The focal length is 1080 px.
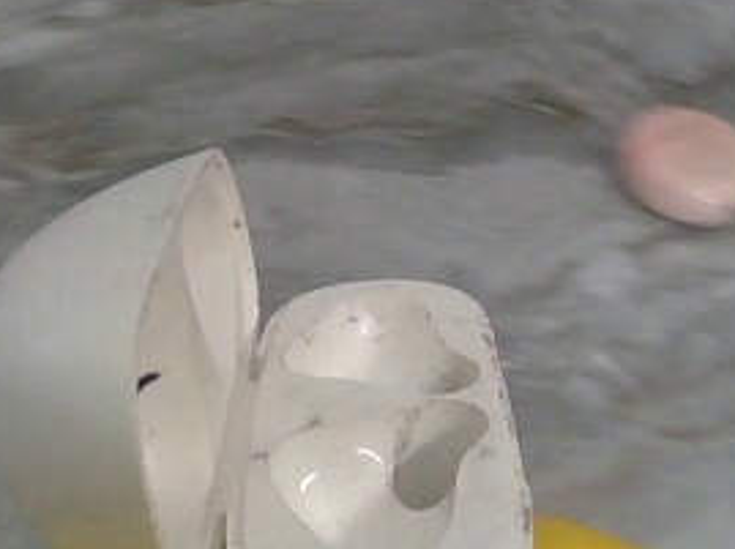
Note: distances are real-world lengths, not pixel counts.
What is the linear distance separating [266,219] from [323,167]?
33mm

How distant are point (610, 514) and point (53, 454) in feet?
0.80

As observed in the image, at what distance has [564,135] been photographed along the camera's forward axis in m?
0.40

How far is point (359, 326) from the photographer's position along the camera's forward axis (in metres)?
0.09

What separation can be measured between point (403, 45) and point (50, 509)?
373 millimetres

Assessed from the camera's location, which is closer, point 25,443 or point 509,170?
point 25,443

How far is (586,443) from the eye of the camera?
30.7 centimetres

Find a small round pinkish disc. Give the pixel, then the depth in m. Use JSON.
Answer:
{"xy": [692, 165], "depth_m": 0.364}

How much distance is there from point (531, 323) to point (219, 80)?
0.498 ft

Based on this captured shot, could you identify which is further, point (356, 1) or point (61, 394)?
point (356, 1)

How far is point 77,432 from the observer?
67 millimetres

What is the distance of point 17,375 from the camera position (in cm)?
6.9

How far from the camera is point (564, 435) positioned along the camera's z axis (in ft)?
1.01

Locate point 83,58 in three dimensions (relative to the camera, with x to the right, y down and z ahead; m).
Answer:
(-0.107, -0.082, 0.399)

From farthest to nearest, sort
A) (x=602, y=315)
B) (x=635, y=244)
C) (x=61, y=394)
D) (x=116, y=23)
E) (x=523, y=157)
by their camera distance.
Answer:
(x=116, y=23) > (x=523, y=157) > (x=635, y=244) > (x=602, y=315) > (x=61, y=394)

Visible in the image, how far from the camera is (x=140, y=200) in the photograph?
0.08 meters

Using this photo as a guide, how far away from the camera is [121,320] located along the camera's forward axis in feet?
0.23

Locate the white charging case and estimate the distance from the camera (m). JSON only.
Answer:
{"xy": [375, 542], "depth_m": 0.073}

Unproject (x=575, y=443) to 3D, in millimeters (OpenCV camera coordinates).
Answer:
(58, 47, 306)
